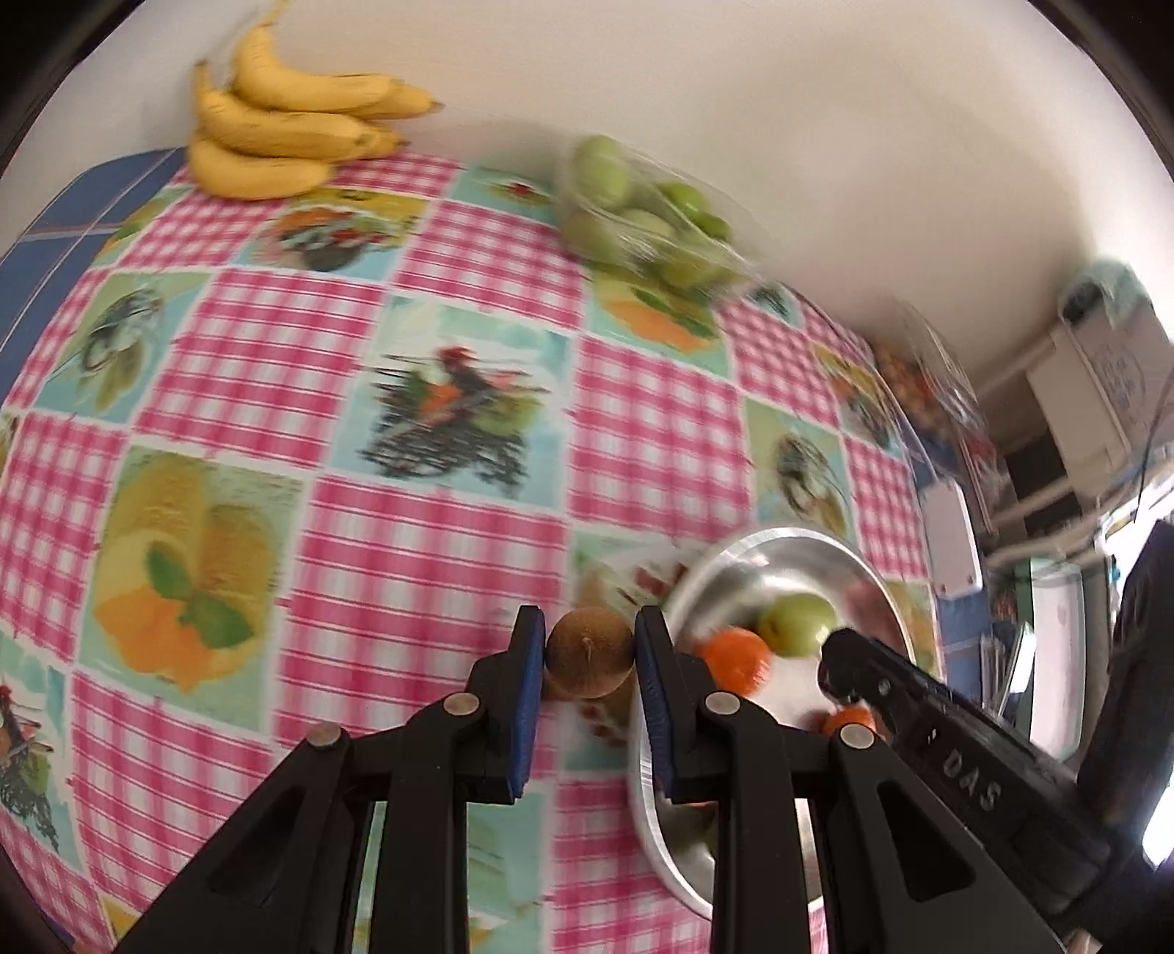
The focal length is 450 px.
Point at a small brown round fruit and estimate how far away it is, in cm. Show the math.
Position in the image: (588, 647)
Endpoints: (589, 607), (589, 698)
Span in pixels = 698 - 607 = 91 px
Actual span ~ 2.5 cm
Depth = focal length * actual span / span in pixels = 450 * 2.5 / 91 = 12.4 cm
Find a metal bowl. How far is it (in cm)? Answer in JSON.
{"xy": [739, 577], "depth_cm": 23.8}
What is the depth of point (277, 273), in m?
0.207
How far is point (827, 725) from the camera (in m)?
0.226
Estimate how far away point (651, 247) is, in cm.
28.4
